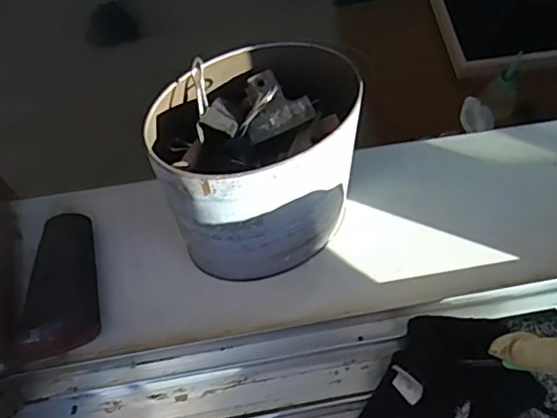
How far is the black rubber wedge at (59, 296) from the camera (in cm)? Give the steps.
Edge pixels: (50, 218), (61, 354)
Actual span ~ 9.3 cm
Span in the image = sqrt((61 - 50)**2 + (354 - 218)**2) = 136 px
Focal length ~ 570 px
Depth = focal length * actual span / span in the image = 570 * 9.3 / 136 = 39.0 cm
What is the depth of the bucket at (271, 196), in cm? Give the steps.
Edge pixels: (253, 45), (253, 280)
Actual span ~ 14.8 cm
Span in the image = 280 - 45 = 235 px
Depth = focal length * actual span / span in the image = 570 * 14.8 / 235 = 35.9 cm
